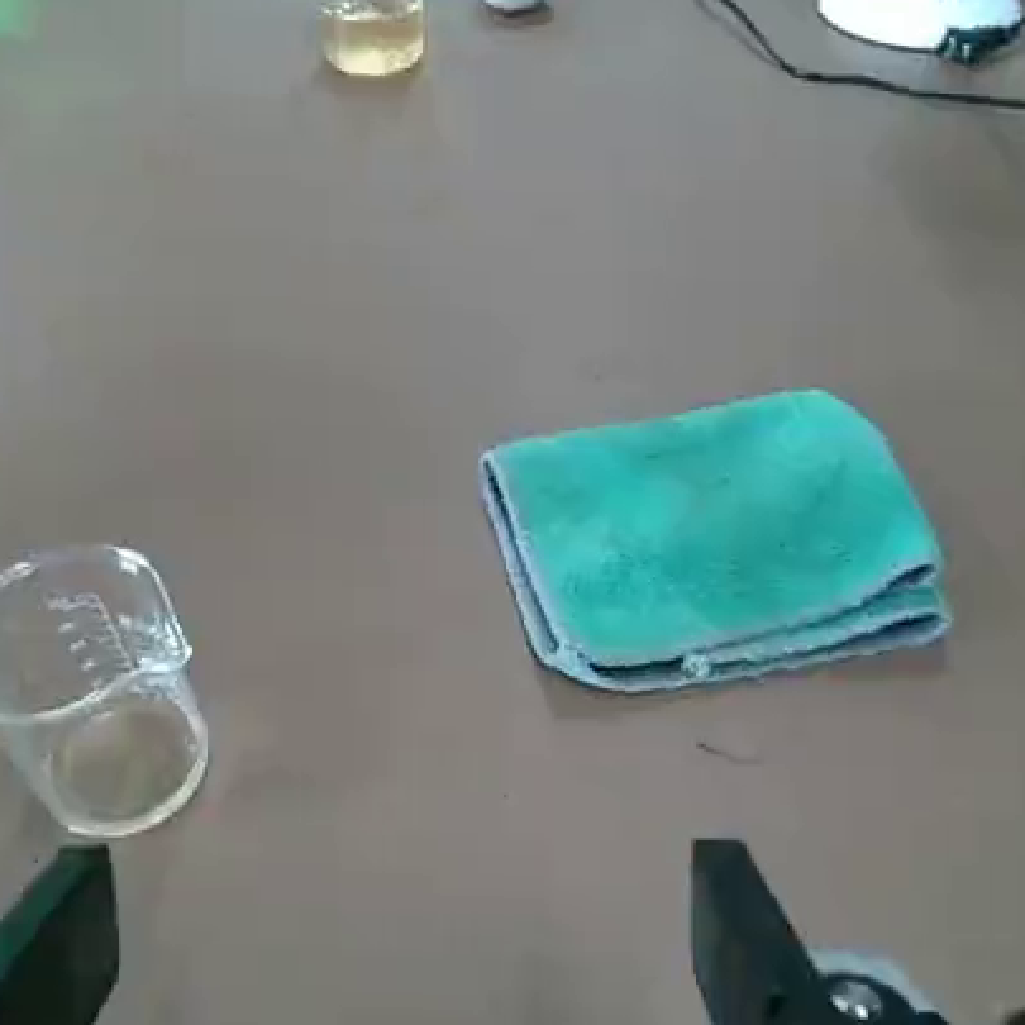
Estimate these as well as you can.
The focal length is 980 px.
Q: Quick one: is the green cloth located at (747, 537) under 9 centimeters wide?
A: no
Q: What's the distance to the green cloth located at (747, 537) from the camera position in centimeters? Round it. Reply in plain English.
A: Around 35 centimeters.
